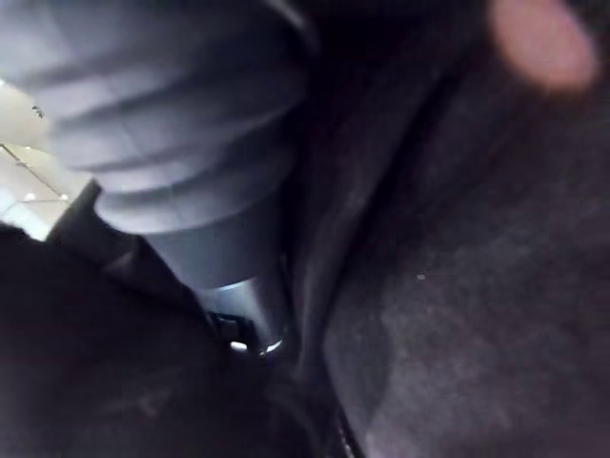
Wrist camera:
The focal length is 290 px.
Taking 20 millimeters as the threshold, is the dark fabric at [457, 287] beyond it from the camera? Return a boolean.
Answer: true
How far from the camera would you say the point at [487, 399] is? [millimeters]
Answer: 42
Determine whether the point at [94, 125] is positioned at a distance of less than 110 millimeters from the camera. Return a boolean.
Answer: true
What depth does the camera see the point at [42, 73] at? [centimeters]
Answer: 4.0
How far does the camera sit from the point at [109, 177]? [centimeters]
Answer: 5.1
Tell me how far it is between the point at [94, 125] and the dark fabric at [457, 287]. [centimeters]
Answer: 6.2
